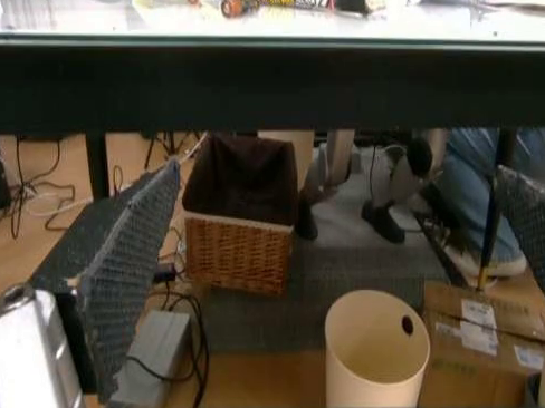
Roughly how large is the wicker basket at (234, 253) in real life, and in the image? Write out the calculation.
Physical span ≈ 29.6 cm
Endpoints: (186, 246), (288, 261)
Span in the image = √((288 - 186)² + (261 - 246)²) = 103 px
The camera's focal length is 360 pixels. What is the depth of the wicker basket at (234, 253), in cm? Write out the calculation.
Distance from the camera = focal length × physical span / span in the image = 360 × 29.6 / 103 = 103.5 cm
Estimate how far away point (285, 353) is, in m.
1.085
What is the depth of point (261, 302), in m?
1.081
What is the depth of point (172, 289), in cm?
129.0
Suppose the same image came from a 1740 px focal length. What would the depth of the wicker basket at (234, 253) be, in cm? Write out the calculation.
Distance from the camera = focal length × physical span / span in the image = 1740 × 29.6 / 103 = 500.0 cm
